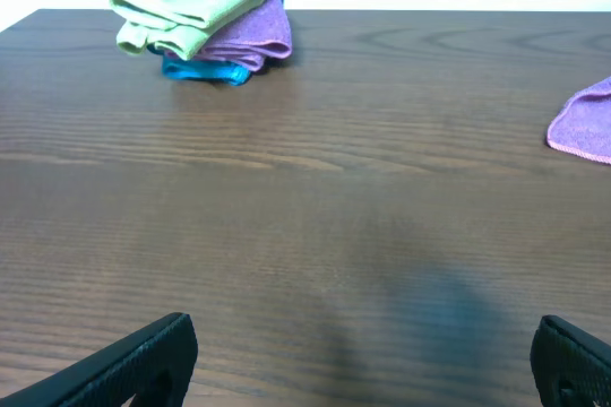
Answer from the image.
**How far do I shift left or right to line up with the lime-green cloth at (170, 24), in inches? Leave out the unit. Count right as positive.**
-6.9

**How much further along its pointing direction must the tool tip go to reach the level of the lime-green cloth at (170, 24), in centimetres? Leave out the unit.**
30.4

